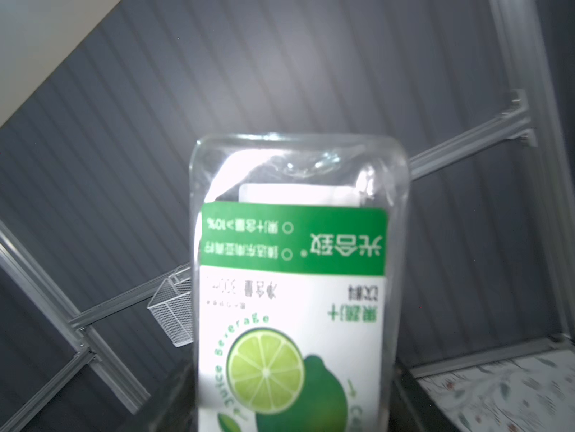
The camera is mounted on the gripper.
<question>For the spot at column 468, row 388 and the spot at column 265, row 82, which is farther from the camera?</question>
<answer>The spot at column 468, row 388.</answer>
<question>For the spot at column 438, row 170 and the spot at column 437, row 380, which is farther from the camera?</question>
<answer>The spot at column 437, row 380.</answer>
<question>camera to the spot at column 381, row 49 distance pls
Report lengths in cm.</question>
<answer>37.8 centimeters.</answer>
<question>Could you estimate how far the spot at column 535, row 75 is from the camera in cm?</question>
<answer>33.9 centimeters.</answer>
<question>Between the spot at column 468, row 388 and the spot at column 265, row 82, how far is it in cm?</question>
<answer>69.6 centimeters.</answer>
